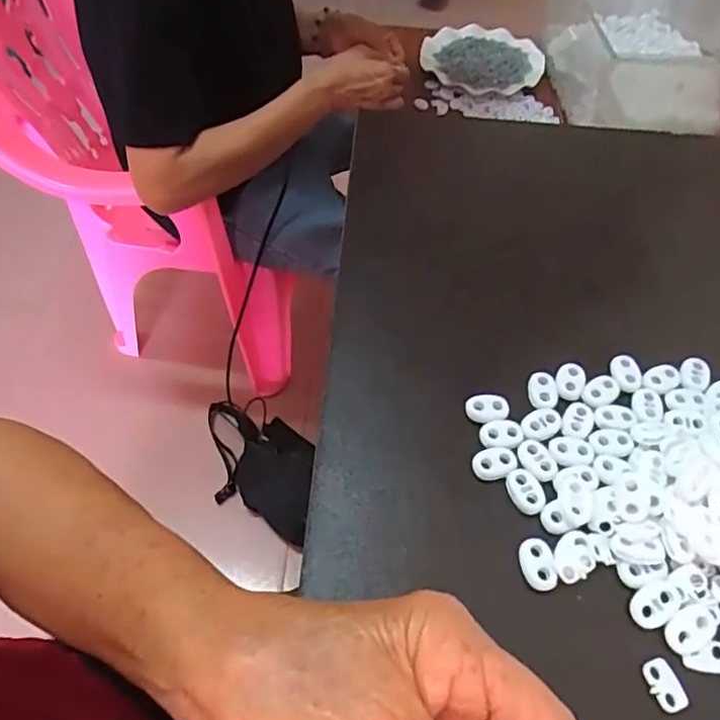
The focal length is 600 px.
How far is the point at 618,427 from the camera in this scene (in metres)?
0.311

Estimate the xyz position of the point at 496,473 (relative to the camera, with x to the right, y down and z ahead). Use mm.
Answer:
(67, 56, 297)

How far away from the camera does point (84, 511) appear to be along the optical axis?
25.6 centimetres

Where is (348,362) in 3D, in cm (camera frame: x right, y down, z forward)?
(-0.7, 0.1, 33.5)

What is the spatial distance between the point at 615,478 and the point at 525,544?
5.9cm

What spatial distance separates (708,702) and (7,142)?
967 millimetres

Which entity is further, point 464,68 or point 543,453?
point 464,68

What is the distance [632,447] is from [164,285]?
1.190m

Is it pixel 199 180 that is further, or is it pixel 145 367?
pixel 145 367

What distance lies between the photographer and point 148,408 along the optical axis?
1266mm

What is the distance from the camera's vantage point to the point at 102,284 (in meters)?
1.140

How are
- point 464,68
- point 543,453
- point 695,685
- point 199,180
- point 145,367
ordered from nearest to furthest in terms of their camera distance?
point 695,685 < point 543,453 < point 199,180 < point 464,68 < point 145,367

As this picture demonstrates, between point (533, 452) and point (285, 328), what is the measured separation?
0.878 meters

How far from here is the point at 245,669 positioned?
0.566 feet

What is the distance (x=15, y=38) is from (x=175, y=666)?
3.504ft

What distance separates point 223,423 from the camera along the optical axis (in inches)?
44.76

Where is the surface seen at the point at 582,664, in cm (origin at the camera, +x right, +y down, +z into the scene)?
(9.3, 12.7, 25.3)

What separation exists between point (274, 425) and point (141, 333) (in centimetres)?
42.7

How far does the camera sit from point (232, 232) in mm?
926

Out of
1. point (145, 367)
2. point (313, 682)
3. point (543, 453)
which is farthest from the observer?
point (145, 367)

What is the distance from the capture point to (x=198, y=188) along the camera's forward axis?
27.78 inches

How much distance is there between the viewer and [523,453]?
0.992 ft
